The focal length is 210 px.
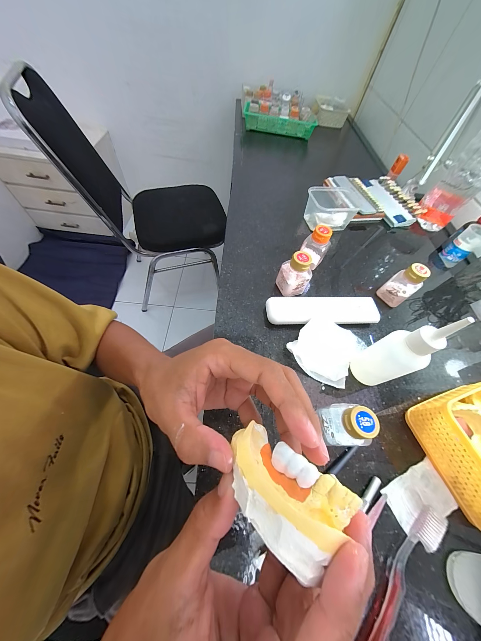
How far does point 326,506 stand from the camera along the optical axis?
3.71 inches

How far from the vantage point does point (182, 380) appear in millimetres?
152

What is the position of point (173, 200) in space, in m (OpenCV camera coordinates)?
(-0.316, -0.571, 1.001)

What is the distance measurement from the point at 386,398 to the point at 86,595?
1.777 ft

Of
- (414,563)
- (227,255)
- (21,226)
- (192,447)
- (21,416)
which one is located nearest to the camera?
(192,447)

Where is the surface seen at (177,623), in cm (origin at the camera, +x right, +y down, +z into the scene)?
(-2.9, 13.9, 9.7)

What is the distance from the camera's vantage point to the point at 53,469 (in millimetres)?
213

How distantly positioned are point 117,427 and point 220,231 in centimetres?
80.4

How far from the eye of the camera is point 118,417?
0.35 m

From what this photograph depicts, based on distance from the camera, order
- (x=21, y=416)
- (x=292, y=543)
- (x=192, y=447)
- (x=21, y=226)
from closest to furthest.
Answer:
(x=292, y=543) → (x=192, y=447) → (x=21, y=416) → (x=21, y=226)

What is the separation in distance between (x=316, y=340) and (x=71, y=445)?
13.10 inches

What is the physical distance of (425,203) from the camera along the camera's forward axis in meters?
0.53

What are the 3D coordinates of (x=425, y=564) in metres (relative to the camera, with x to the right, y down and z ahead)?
(0.185, 0.245, 0.212)

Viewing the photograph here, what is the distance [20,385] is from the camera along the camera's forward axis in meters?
0.19

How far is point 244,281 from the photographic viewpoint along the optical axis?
374 mm

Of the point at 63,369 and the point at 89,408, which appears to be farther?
the point at 89,408

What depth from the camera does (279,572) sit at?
0.402 ft

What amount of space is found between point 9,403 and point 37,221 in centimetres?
165.6

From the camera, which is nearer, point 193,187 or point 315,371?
point 315,371

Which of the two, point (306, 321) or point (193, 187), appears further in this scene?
point (193, 187)

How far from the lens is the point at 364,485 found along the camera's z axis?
0.785 feet

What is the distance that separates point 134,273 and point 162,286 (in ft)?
0.60

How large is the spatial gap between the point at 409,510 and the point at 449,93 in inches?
45.35
